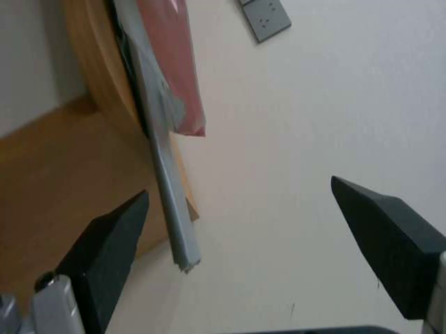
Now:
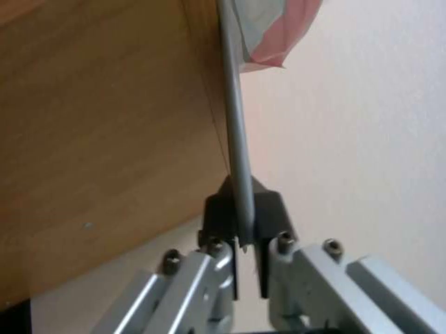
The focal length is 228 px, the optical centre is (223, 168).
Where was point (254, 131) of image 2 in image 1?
[211, 166]
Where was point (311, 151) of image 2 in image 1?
[260, 180]
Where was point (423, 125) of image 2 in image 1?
[347, 152]
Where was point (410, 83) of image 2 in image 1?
[337, 117]
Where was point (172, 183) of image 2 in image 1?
hidden
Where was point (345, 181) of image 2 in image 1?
[289, 204]
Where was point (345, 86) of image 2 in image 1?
[287, 122]
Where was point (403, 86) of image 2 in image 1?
[332, 120]
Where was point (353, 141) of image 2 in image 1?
[294, 169]
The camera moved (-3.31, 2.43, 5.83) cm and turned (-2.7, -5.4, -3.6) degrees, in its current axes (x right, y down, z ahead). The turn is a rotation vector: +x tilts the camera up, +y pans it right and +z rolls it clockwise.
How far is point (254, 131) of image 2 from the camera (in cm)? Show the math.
Match in image 1: (211, 166)
Lens distortion: small, but non-square pixels can throw off triangulation
Depth ≈ 39.9 cm
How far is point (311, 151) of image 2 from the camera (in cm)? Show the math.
Match in image 1: (260, 180)
Lens distortion: small
Corrected for the turn = (260, 180) rotated by (2.7, 5.4, 3.6) degrees = (282, 172)
Disparity in x = 282 − 311 = -29 px
Pixels from centre = 282 − 223 = 59 px
Depth = (focal length × move right − pixels from centre × move ahead) / disparity = (228 × (-3.31) − 59 × 5.83) / (-29) = (-754.68 − 343.97) / (-29) = -1098.65 / (-29) = 37.9 cm
